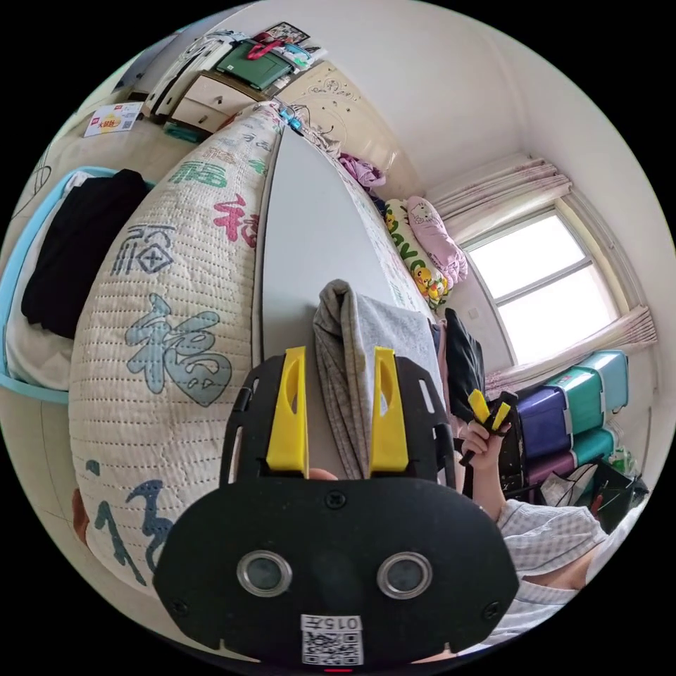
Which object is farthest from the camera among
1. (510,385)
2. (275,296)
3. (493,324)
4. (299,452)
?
(493,324)

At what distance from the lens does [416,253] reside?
149.6 cm

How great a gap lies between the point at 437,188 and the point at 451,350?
2.685 meters

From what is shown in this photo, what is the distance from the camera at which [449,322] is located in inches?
27.15

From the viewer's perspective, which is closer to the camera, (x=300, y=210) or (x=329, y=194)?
(x=300, y=210)

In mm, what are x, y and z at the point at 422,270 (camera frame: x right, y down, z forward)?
(666, -595, 1464)

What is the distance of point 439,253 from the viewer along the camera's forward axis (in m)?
1.408

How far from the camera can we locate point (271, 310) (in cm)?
21.1

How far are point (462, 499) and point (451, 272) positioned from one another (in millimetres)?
1877

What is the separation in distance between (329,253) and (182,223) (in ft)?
0.900

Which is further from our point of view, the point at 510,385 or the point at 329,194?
the point at 510,385

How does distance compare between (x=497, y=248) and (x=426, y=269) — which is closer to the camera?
(x=426, y=269)

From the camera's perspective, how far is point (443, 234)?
1.409 meters

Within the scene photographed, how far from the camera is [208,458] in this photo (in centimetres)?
11.7

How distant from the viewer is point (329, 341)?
0.702 feet

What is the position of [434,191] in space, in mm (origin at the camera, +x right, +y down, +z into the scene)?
(1266, -2064, 2030)

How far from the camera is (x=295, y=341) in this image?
22.0 centimetres

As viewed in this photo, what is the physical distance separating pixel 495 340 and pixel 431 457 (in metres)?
2.232

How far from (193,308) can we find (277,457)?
0.537ft

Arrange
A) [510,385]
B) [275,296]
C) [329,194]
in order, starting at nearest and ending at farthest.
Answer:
[275,296], [329,194], [510,385]

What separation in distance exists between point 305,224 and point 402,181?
2.519 m

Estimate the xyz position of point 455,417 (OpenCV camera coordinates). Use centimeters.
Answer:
(38.3, 24.5, 57.1)

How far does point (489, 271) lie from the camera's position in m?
1.918
